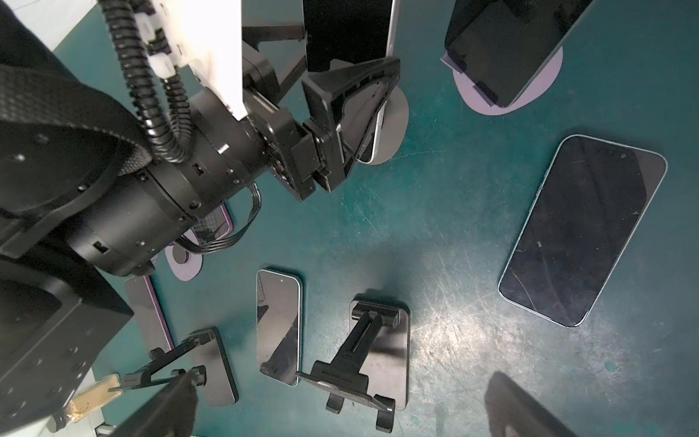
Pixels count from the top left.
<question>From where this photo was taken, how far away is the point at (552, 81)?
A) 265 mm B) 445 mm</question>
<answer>A) 265 mm</answer>
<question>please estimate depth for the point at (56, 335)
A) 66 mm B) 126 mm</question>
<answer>B) 126 mm</answer>
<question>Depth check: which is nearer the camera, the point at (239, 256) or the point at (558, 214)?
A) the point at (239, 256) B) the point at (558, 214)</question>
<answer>B) the point at (558, 214)</answer>
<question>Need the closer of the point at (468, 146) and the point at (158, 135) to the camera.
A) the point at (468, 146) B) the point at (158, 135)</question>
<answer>B) the point at (158, 135)</answer>
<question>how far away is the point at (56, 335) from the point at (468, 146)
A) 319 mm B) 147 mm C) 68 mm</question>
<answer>A) 319 mm</answer>
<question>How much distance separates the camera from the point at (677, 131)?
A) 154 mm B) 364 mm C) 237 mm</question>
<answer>C) 237 mm</answer>
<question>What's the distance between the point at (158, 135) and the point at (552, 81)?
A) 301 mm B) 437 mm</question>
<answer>A) 301 mm</answer>
